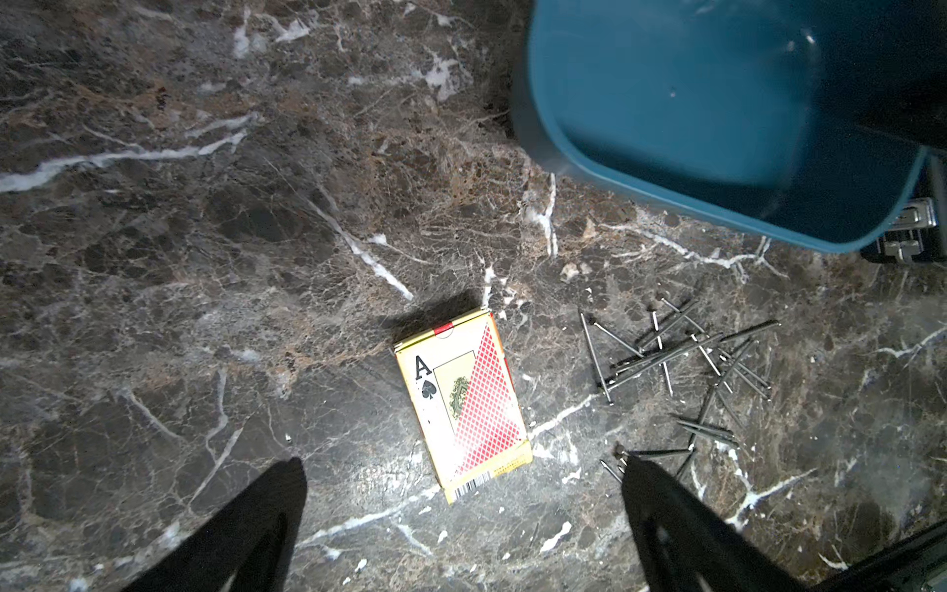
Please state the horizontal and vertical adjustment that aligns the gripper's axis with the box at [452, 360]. left 0.008m, down 0.046m
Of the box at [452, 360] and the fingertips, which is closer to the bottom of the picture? the fingertips
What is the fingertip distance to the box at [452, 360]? 0.116m
